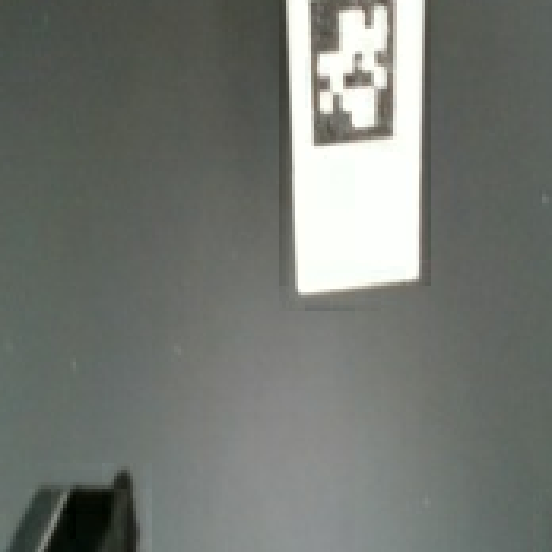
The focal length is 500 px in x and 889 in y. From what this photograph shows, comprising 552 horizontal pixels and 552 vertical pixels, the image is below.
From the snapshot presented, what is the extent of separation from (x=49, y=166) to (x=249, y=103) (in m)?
0.062

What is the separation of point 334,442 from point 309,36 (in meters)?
0.089

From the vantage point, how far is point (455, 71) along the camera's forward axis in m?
0.141

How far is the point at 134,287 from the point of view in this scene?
16.4 centimetres

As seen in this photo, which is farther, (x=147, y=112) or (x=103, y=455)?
(x=103, y=455)

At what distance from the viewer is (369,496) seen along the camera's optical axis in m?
0.179

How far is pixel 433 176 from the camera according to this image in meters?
0.149

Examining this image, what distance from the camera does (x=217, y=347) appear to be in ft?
0.550

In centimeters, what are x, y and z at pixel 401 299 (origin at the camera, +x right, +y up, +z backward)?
(4.0, -0.4, -16.0)

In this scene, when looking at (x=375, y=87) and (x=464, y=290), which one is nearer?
(x=375, y=87)

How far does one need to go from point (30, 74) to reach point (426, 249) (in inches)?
4.79

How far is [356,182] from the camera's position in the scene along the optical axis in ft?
0.394

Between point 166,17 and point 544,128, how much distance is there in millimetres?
111

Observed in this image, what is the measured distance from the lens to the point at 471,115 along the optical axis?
0.144 metres

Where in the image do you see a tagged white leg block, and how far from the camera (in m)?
(356, 96), 0.115 m

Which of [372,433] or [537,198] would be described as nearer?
[537,198]

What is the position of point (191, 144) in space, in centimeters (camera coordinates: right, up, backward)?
(-2.5, 2.2, -15.2)

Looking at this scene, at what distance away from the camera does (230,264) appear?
6.31 inches
